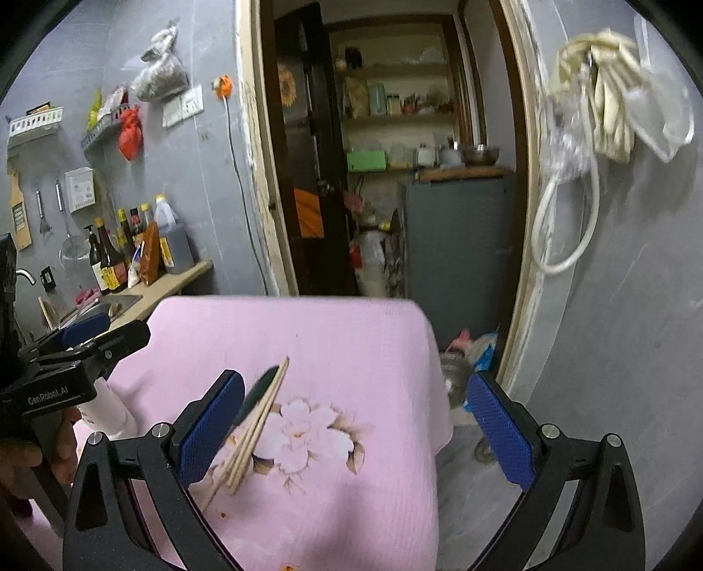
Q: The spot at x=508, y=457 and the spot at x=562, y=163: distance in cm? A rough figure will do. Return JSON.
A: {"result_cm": 55}
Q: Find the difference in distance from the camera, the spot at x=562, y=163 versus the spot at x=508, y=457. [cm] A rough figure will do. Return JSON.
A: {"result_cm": 29}
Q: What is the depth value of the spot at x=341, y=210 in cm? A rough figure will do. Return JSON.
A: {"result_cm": 145}
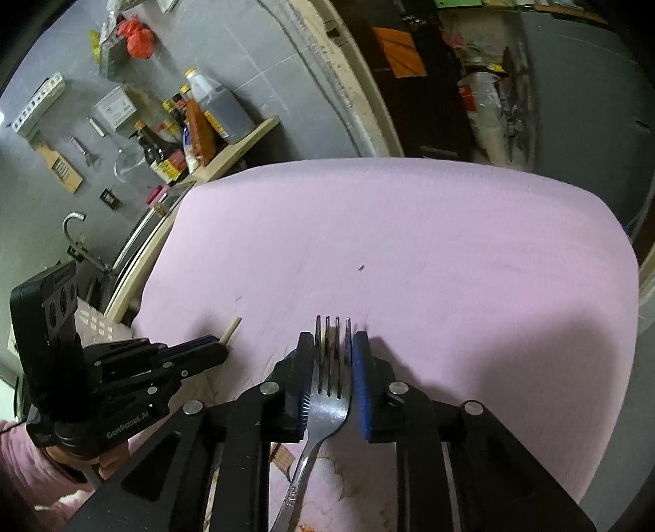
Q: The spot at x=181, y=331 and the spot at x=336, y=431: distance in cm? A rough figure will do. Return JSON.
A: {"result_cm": 18}
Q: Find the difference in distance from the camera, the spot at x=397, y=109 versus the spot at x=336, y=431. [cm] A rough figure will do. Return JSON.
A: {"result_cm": 35}
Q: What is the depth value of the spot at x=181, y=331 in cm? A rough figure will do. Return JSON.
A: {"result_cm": 21}
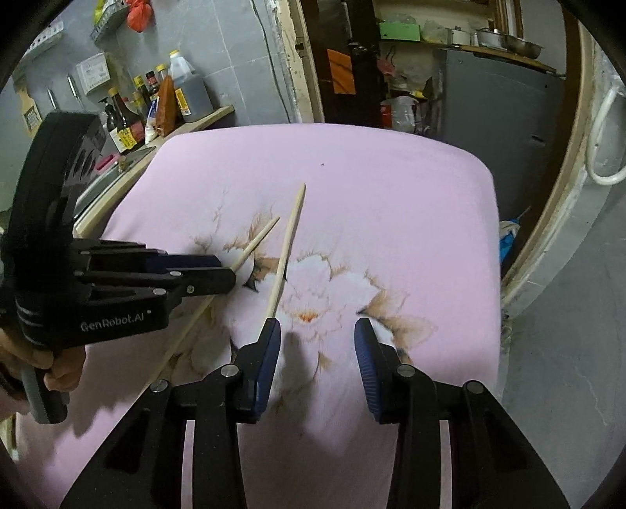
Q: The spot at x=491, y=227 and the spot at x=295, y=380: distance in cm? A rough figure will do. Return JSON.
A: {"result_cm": 18}
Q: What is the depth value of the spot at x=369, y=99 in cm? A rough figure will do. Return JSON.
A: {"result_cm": 107}
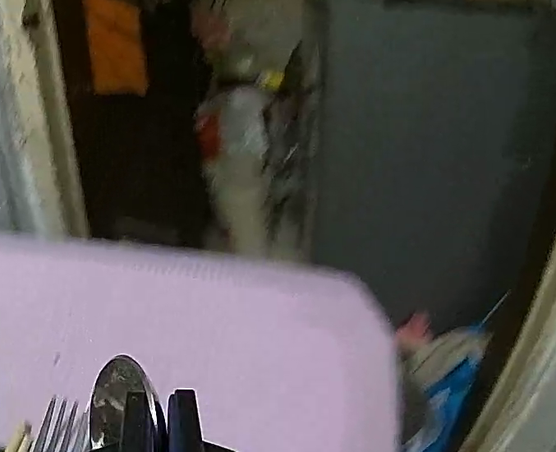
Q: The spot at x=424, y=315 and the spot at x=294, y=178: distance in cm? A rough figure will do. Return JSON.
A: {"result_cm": 66}
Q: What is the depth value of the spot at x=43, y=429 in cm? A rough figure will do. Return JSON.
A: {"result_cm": 21}
